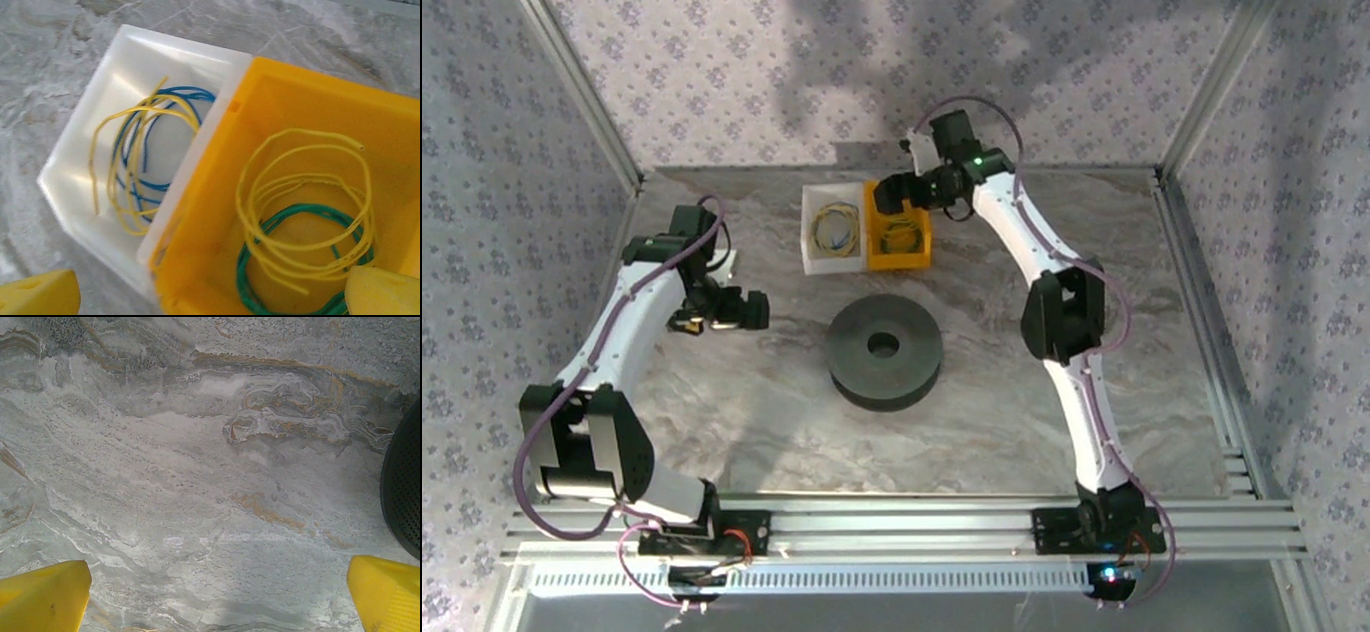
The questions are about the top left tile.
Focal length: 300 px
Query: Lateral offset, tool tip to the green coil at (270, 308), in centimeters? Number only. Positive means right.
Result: 4.2
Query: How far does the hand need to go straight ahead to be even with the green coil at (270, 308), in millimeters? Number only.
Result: 77
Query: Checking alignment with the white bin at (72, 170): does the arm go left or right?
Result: left
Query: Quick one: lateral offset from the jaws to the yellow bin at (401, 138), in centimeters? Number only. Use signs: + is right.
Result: 10.1
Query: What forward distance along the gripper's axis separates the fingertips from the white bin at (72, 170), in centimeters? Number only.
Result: 14.8
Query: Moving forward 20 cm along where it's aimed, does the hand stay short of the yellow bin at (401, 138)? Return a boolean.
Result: False
